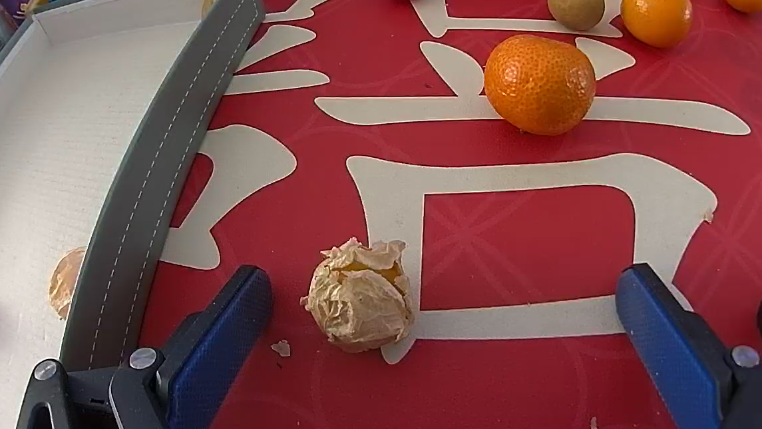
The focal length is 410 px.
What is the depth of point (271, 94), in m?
0.159
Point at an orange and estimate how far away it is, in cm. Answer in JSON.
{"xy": [539, 82], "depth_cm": 12.2}
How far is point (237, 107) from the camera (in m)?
0.155
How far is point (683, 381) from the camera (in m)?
0.065
